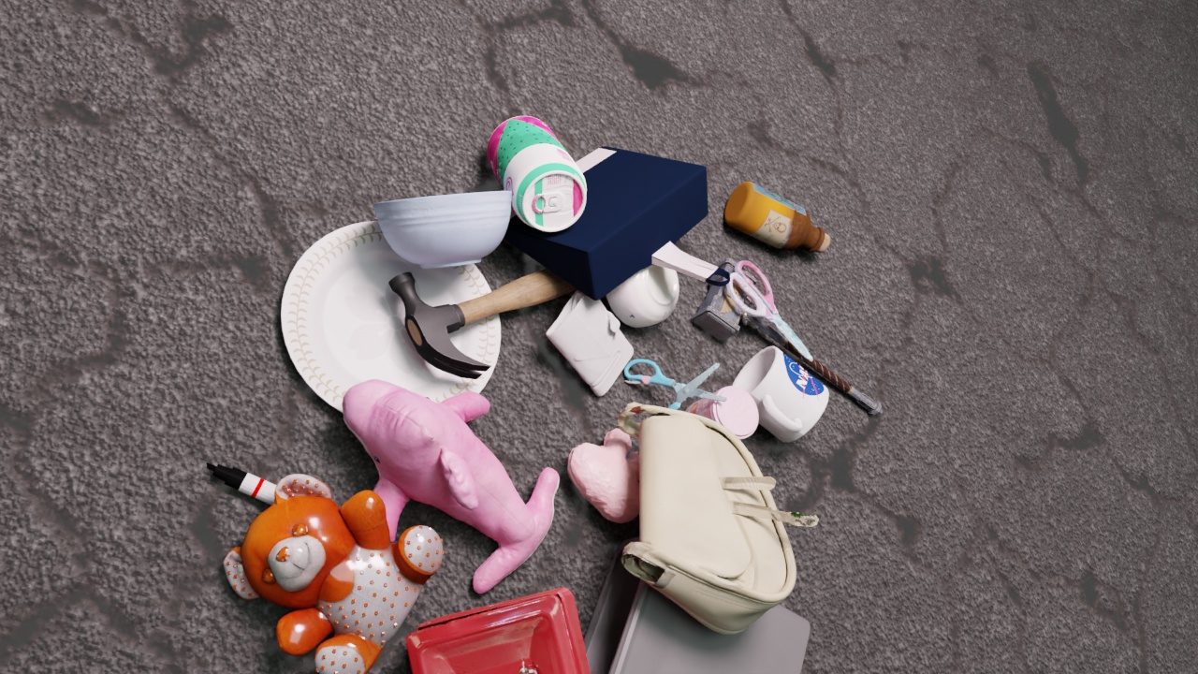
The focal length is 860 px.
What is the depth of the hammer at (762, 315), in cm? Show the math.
Opposite edges: (693, 316), (882, 408)
Physical size across the line of sight ≈ 29.1 cm
Size in pixels = √((882 − 693)² + (408 − 316)²) = 210 px
Distance = focal length × physical size ÷ size in pixels = 860 × 29.1 ÷ 210 = 119.2 cm
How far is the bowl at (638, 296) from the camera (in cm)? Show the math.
Opposite edges: (616, 317), (677, 274)
Physical size across the line of sight ≈ 9.4 cm
Size in pixels = √((677 − 616)² + (317 − 274)²) = 75 px
Distance = focal length × physical size ÷ size in pixels = 860 × 9.4 ÷ 75 = 107.8 cm
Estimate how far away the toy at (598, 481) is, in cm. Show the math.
Opposite edges: (615, 428), (615, 523)
Physical size across the line of sight ≈ 11.0 cm
Size in pixels = 523 − 428 = 95 px
Distance = focal length × physical size ÷ size in pixels = 860 × 11.0 ÷ 95 = 99.6 cm
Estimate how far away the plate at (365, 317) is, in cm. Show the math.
Opposite edges: (279, 318), (500, 318)
Physical size across the line of sight ≈ 24.5 cm
Size in pixels = 500 − 279 = 221 px
Distance = focal length × physical size ÷ size in pixels = 860 × 24.5 ÷ 221 = 95.3 cm
